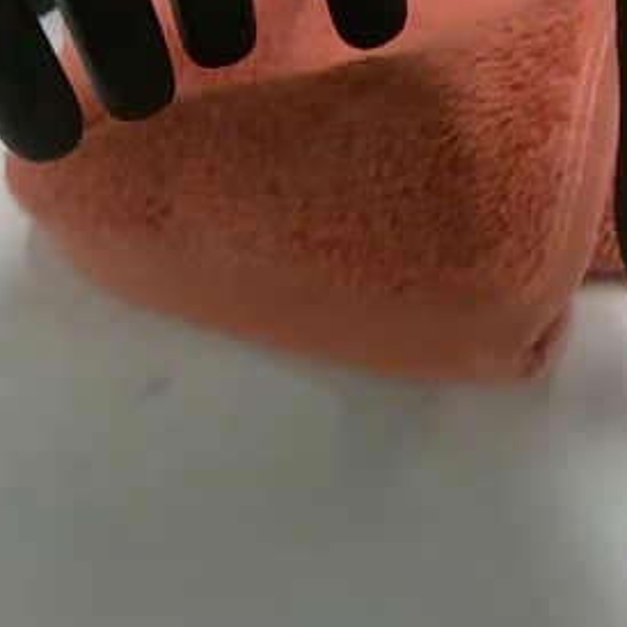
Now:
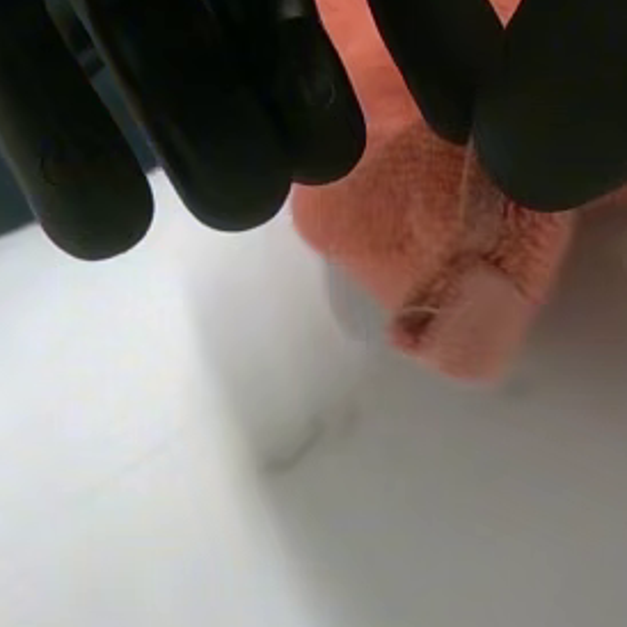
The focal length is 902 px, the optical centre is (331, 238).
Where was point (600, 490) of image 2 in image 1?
[179, 529]
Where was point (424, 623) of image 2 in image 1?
out of view
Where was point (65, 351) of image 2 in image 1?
out of view
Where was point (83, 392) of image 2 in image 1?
out of view
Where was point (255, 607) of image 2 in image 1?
out of view
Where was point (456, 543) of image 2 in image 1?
[1, 540]
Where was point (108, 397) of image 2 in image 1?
out of view
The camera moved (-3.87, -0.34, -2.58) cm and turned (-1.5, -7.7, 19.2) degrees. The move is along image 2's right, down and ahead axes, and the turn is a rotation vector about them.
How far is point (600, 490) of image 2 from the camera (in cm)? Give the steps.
Match in image 1: (179, 529)
Lens distortion: small
Corrected for the turn = (179, 529) rotated by (1.5, 7.7, -19.2) degrees = (398, 515)
Shift in x = 398 − 600 = -202 px
Pixels from centre = 398 − 331 = 67 px
Depth = (focal length × move right − pixels from centre × move ahead) ÷ shift = (902 × (-3.87) − 67 × (-2.58)) ÷ (-202) = (-3490.74 − (-172.86)) ÷ (-202) = -3317.88 ÷ (-202) = 16.4 cm
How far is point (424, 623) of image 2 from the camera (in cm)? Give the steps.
Match in image 1: out of view, so can't triangulate
Estimated depth ≈ 16.4 cm
